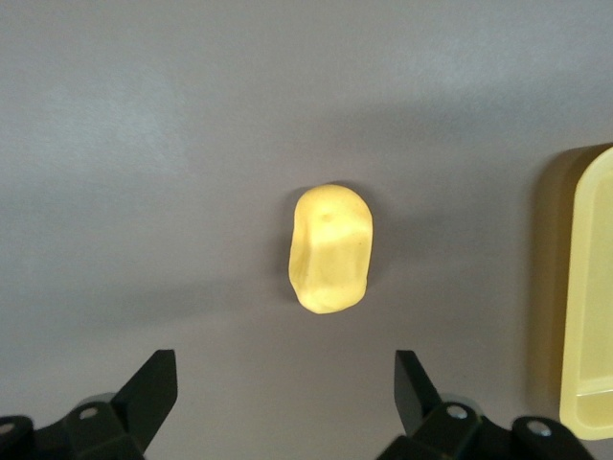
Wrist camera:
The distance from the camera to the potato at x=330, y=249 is 24.7 centimeters.
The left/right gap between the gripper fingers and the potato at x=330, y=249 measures 2.4 centimeters right.
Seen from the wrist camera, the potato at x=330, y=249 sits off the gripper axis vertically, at 4.5 centimeters up.
